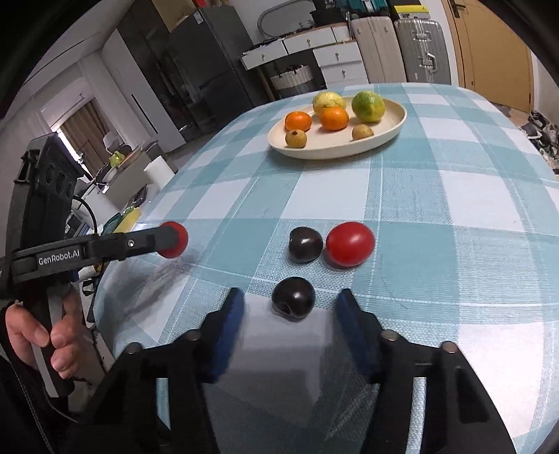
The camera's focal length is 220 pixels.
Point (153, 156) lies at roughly 135.1 centimeters from the camera.
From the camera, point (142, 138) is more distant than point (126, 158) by 147.3 centimeters.
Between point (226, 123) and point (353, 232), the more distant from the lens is point (226, 123).
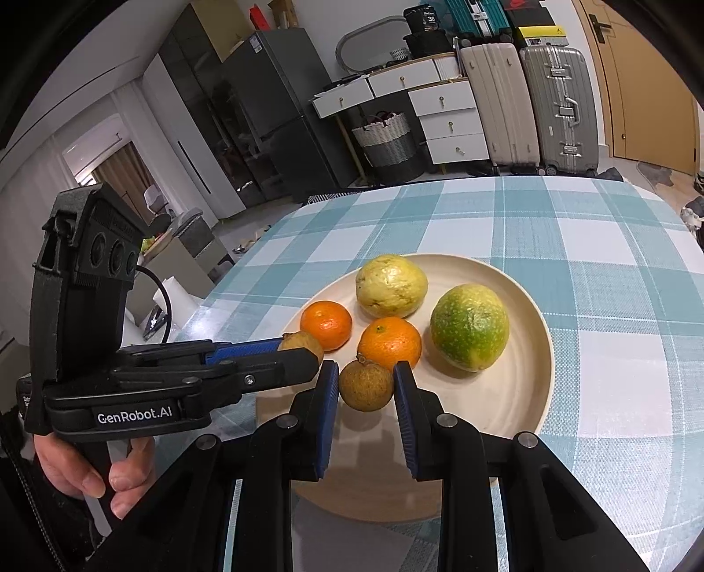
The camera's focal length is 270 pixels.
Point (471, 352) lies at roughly 13.1 centimeters from the camera.
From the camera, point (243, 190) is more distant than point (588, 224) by 221.2 centimeters.
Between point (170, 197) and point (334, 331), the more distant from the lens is point (170, 197).
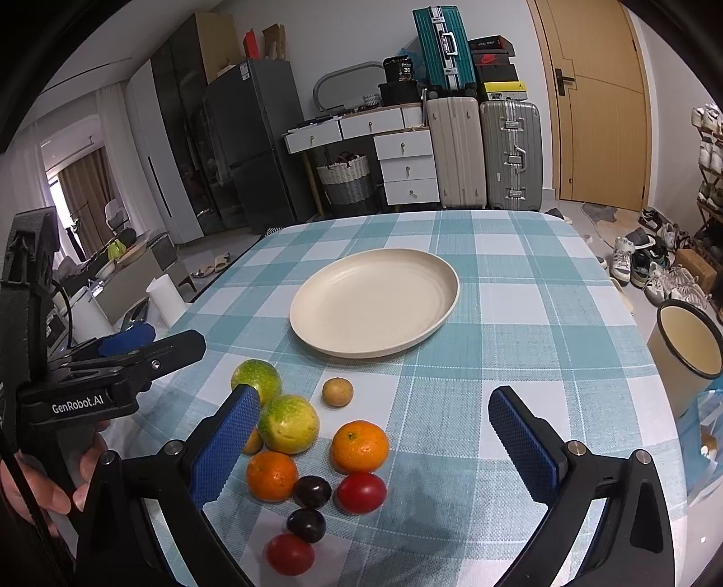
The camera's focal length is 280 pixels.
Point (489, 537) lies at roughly 12.3 centimeters from the camera.
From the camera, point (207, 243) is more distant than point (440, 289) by 210.1 centimeters.
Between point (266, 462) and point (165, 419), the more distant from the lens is point (165, 419).
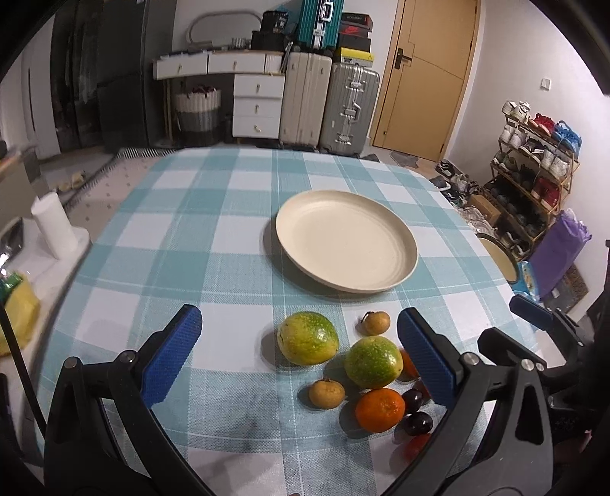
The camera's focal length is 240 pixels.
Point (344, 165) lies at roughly 53.3 centimeters from the camera.
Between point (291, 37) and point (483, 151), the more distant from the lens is point (483, 151).
